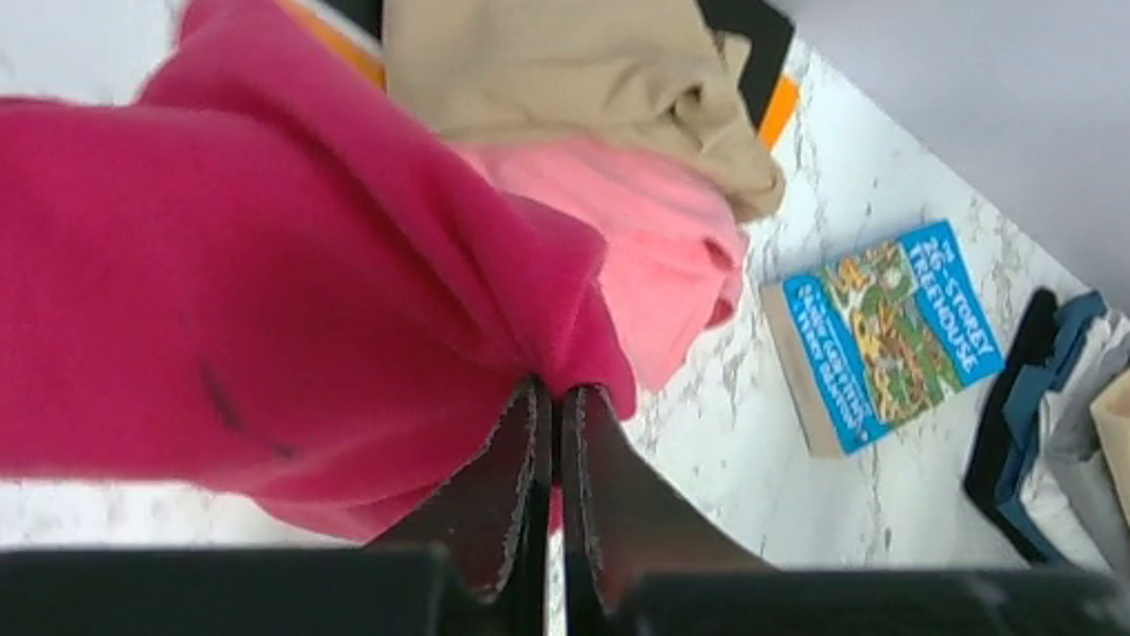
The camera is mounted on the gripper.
Along the camera's axes, how far is it from the red cloth @ (236, 283) to the blue book @ (884, 334) in each of left/right, up/down and forward/back?
30.0 cm right, 3.6 cm down, 48.1 cm forward
Is the width of the blue book too great for fingers that open to 32 cm? True or false?
false
